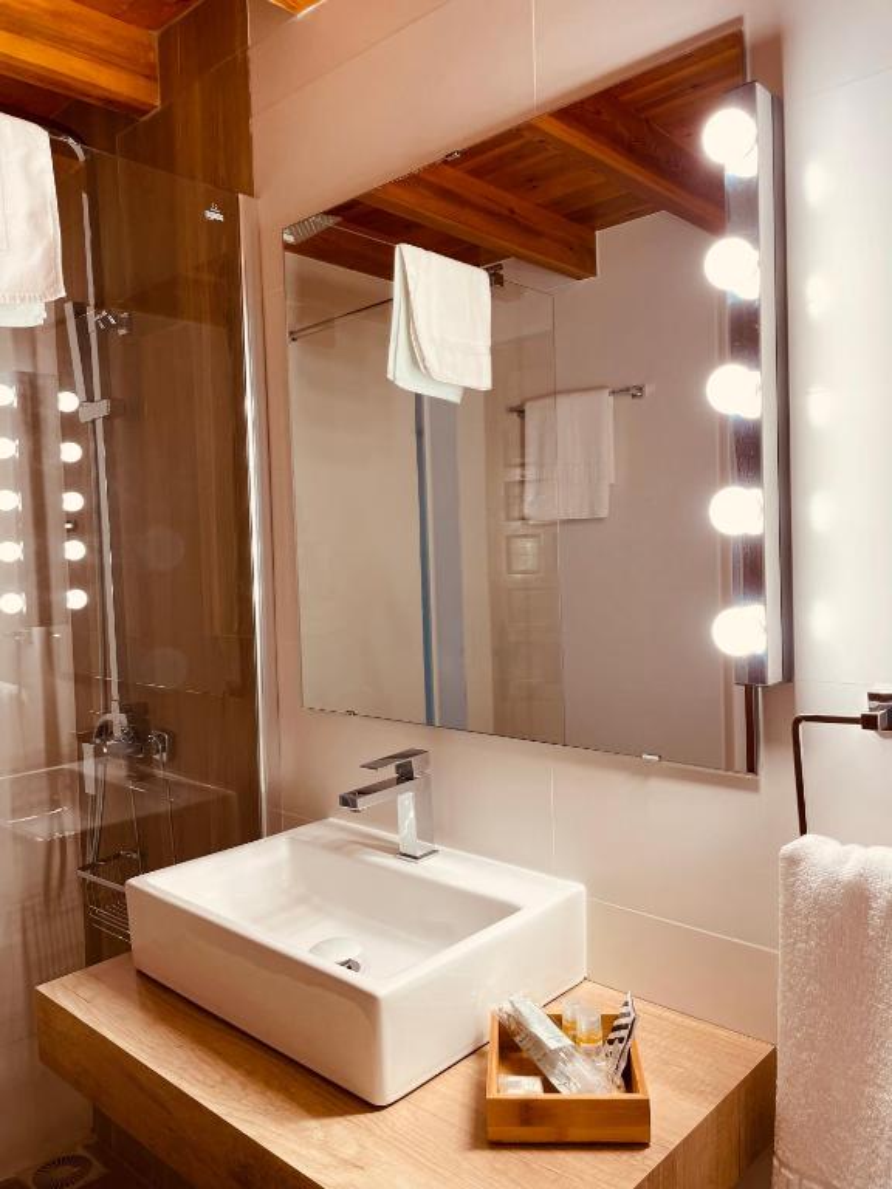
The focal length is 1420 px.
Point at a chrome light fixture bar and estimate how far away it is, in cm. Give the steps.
Location: (754, 384)
Endpoints: (750, 82), (759, 681)
Apparent size = √((759 − 750)² + (681 − 82)²) = 599 px
Actual size ≈ 61.6 cm
Distance from the camera = focal length × actual size ÷ apparent size = 1420 × 61.6 ÷ 599 = 146.0 cm
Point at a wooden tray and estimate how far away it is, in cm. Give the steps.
Location: (562, 1107)
Endpoints: (487, 1089), (649, 1118)
Apparent size = √((649 − 487)² + (1118 − 1089)²) = 165 px
Actual size ≈ 15.8 cm
Distance from the camera = focal length × actual size ÷ apparent size = 1420 × 15.8 ÷ 165 = 136.0 cm
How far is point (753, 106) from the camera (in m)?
1.44
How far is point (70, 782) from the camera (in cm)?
201.9
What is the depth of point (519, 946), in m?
1.56
